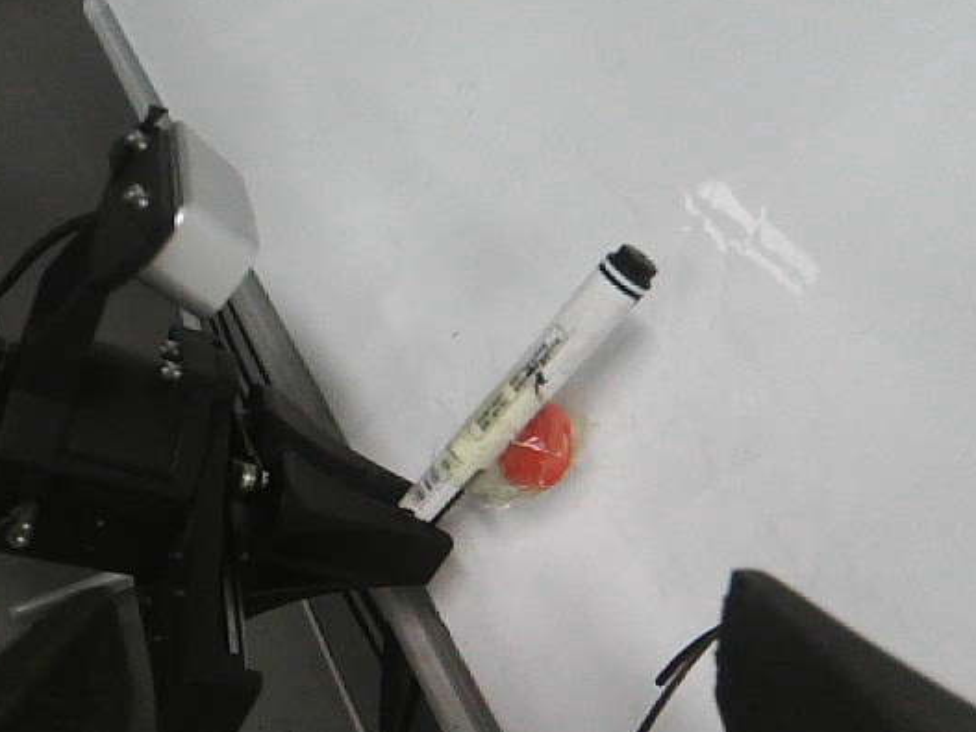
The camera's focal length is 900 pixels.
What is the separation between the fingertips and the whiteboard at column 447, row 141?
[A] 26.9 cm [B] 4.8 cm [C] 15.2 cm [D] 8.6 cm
A

